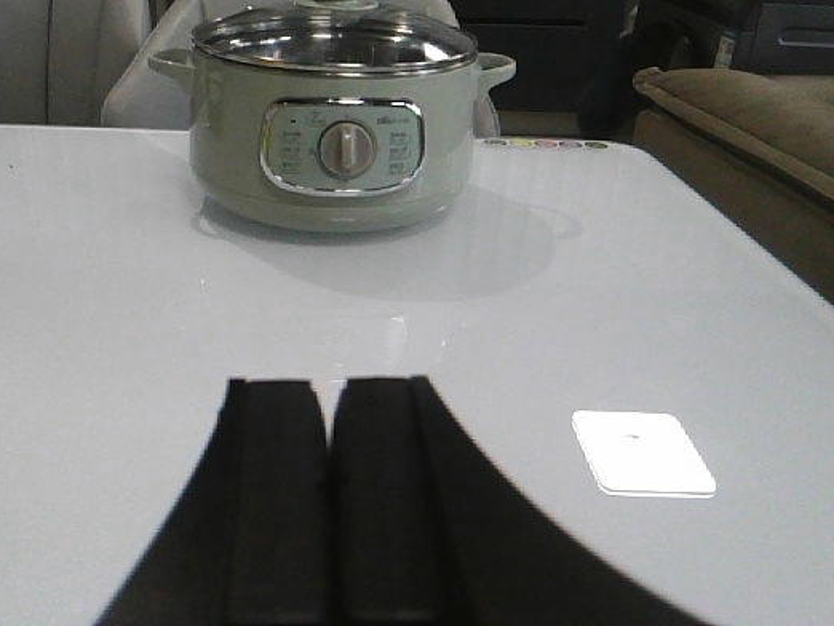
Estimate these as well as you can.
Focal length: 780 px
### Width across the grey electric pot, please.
Approximately 25.7 centimetres

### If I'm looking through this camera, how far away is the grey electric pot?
Approximately 56.3 centimetres

